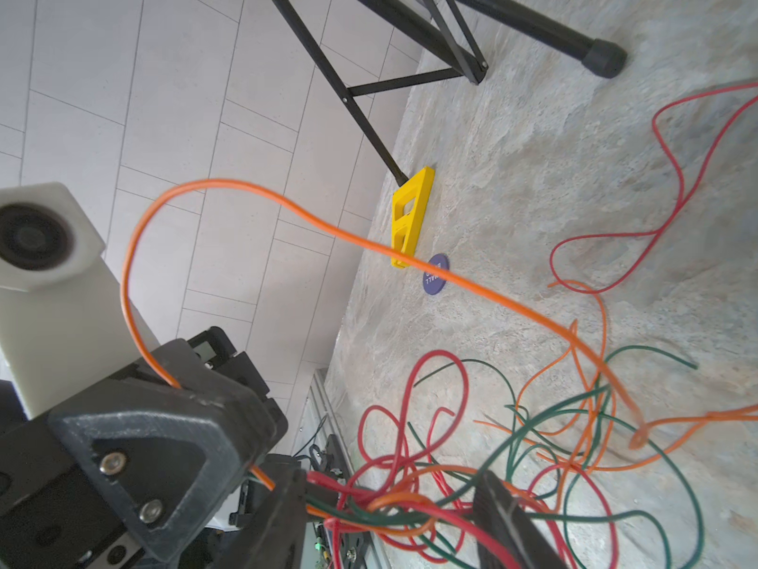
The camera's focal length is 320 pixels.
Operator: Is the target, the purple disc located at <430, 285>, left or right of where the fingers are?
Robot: I'm going with right.
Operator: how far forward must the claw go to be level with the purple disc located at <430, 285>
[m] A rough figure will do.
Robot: The purple disc located at <430, 285> is 0.31 m ahead.
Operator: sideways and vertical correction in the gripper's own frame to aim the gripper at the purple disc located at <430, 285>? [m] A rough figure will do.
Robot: To line the gripper up with the purple disc located at <430, 285> in its own frame, it should move 0.05 m right and 0.08 m down.
